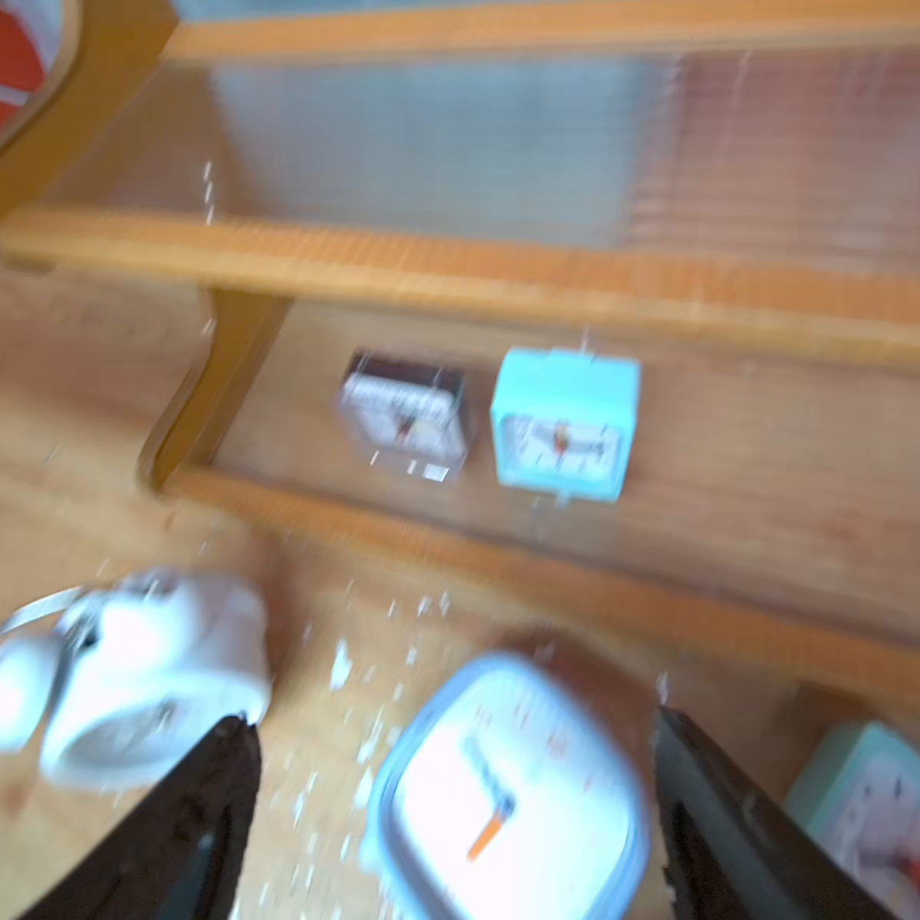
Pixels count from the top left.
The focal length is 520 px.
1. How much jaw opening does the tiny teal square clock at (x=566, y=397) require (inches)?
2.4 in
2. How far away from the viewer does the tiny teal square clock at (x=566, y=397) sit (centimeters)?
21.8 cm
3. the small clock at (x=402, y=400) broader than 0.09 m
Nope
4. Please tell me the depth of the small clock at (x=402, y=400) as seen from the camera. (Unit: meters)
0.243 m
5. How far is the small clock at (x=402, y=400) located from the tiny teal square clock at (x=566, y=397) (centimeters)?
7.6 cm
